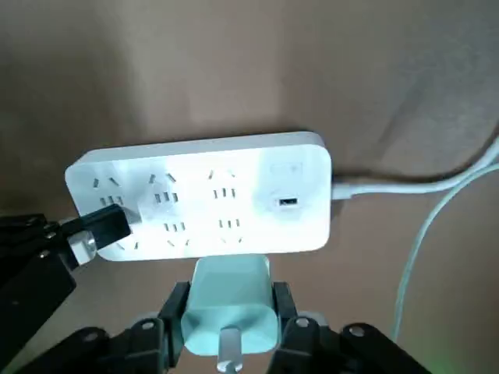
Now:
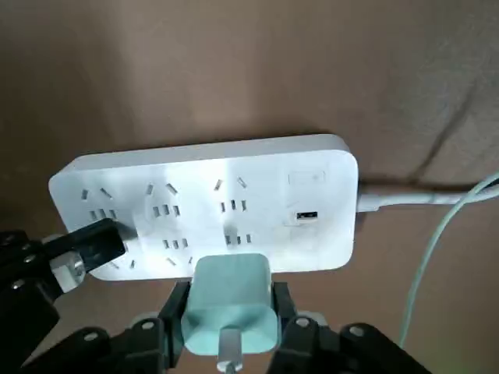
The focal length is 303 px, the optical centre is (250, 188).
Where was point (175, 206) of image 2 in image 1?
[174, 194]
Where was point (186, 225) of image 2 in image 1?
[184, 210]
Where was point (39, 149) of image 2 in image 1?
[55, 144]
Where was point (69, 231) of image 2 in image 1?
[81, 214]
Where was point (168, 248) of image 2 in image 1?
[167, 231]
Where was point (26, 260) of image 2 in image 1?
[48, 236]
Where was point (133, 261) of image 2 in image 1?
[137, 243]
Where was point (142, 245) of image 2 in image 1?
[145, 228]
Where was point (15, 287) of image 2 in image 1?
[41, 256]
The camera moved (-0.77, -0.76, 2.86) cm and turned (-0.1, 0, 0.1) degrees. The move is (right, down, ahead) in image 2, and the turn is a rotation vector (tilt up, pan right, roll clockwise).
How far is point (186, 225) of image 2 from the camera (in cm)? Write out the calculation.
Same point in image 1: (184, 210)
Lens distortion: small
Corrected for the turn = (184, 210) rotated by (0.1, 0, -0.1) degrees = (184, 210)
Disparity in y = 210 - 225 = -15 px
Pixels from centre = 210 - 188 = 22 px
Depth = (focal length * move down - pixels from centre * move ahead) / disparity = (303 * (-0.76) - 22 * 2.86) / (-15) = (-230.28 - 62.92) / (-15) = -293.2 / (-15) = 19.5 cm
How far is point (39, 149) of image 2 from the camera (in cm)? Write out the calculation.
Same point in image 1: (55, 144)
Lens distortion: small
Corrected for the turn = (55, 144) rotated by (0.1, 0, -0.1) degrees = (55, 144)
Disparity in x = 55 - 39 = 16 px
Pixels from centre = 55 - 250 = -195 px
Depth = (focal length * move right - pixels from centre * move ahead) / disparity = (303 * (-0.77) - (-195) * 2.86) / 16 = (-233.31 - (-557.7)) / 16 = 324.39 / 16 = 20.3 cm
